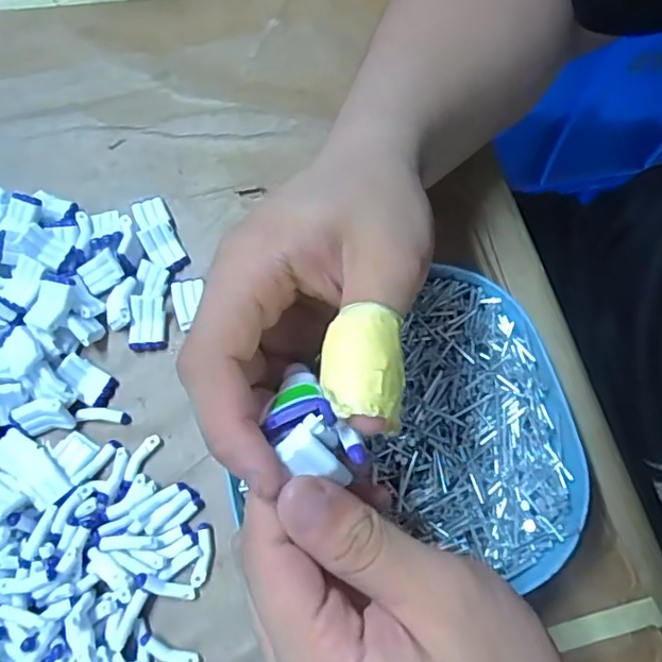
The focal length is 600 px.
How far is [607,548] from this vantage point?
26.7cm

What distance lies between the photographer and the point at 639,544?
269 mm

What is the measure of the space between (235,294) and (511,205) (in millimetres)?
206

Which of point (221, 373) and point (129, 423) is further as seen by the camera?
point (129, 423)

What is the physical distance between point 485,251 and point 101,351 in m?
0.204

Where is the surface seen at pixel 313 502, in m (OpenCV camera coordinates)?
(-0.005, 0.047, 0.168)

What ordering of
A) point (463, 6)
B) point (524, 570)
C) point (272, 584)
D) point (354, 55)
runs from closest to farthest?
point (272, 584)
point (524, 570)
point (463, 6)
point (354, 55)

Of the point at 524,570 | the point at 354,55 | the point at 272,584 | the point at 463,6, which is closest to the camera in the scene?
the point at 272,584

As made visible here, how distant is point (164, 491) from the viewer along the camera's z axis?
0.273 meters

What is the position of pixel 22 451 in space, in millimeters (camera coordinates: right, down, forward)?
(-143, 55, 278)

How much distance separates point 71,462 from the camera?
275 millimetres

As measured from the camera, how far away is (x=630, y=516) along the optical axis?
0.901ft

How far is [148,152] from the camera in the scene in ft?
1.107

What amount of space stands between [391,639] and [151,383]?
0.176 metres

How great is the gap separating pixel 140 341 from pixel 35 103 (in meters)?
0.173

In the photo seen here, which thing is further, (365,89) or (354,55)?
(354,55)

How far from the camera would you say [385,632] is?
16.4cm

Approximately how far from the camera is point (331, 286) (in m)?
0.197

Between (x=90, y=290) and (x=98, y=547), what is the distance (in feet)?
0.411

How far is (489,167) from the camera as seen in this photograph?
0.327 metres

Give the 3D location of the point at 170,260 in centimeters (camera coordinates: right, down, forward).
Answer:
(-8.4, -3.7, 31.1)

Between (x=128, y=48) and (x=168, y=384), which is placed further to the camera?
(x=128, y=48)

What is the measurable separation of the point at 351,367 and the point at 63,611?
174 mm
